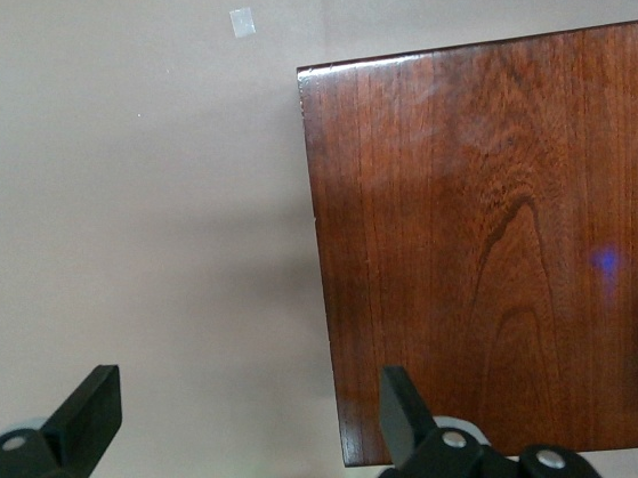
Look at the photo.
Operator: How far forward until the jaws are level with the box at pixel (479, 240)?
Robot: about 6.8 in
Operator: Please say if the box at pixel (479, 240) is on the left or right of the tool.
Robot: right
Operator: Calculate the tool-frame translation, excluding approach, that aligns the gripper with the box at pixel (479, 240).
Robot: right by 6.4 in; up by 0.9 in
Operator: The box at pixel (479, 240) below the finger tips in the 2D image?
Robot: no
